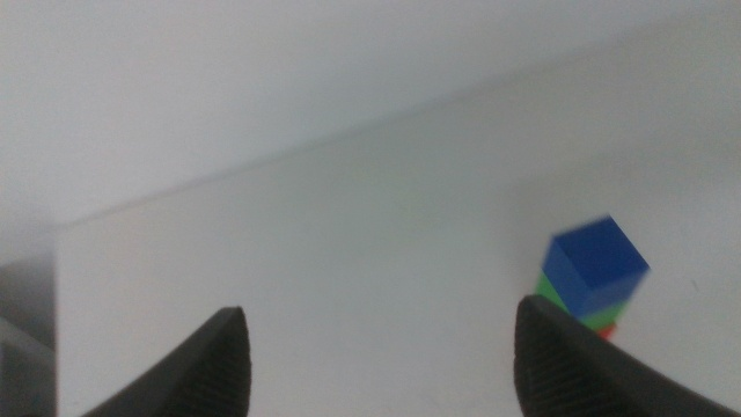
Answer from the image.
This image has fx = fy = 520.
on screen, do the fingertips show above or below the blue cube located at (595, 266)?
Below.
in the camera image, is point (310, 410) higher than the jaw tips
No.
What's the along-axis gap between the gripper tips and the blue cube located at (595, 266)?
Approx. 241 mm.
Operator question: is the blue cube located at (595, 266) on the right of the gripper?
Yes.
